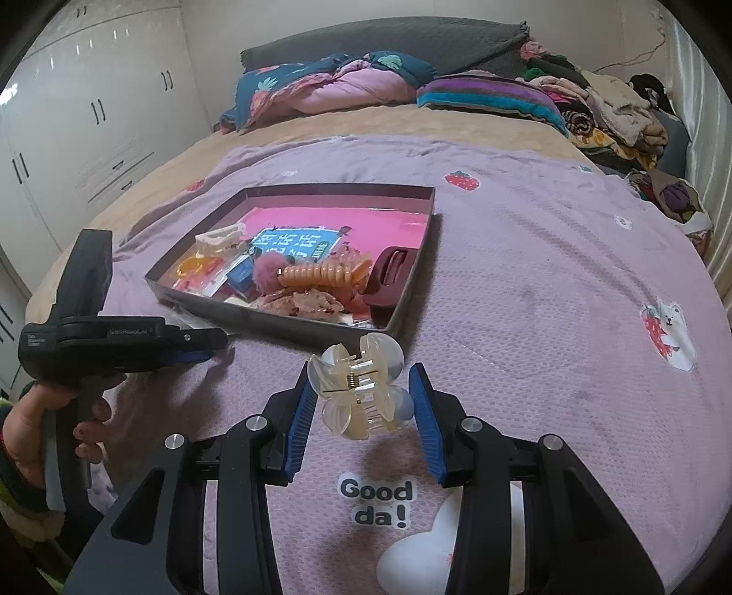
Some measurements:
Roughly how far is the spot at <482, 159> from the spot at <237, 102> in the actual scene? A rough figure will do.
52 in.
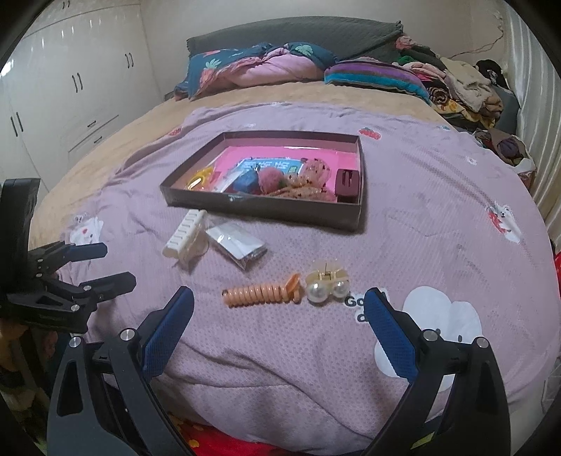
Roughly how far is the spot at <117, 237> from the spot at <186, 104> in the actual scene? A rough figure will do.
47 in.
